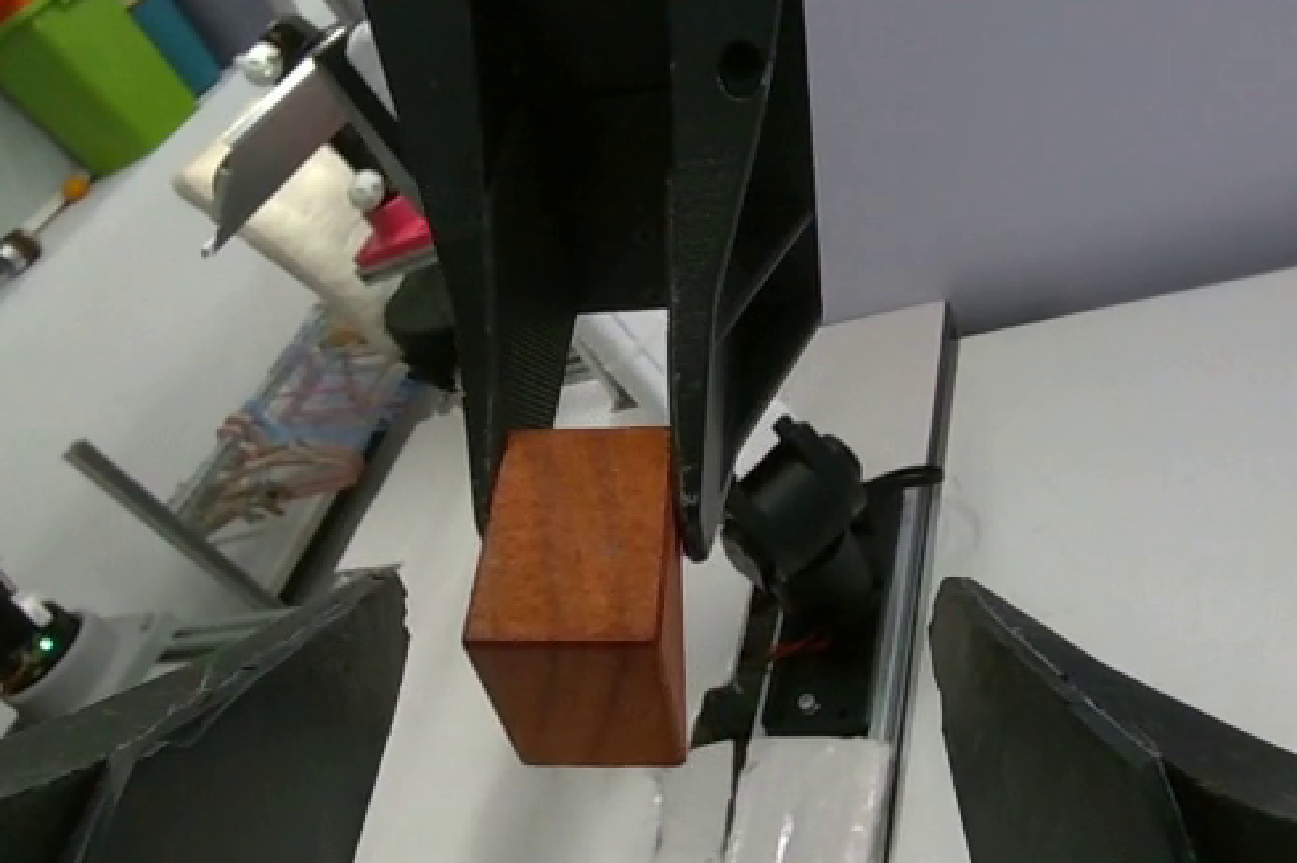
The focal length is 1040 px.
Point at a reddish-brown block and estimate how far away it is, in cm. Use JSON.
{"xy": [573, 623], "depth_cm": 15.2}
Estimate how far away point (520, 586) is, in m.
0.157
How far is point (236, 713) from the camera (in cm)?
9.6
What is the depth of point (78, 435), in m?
2.094
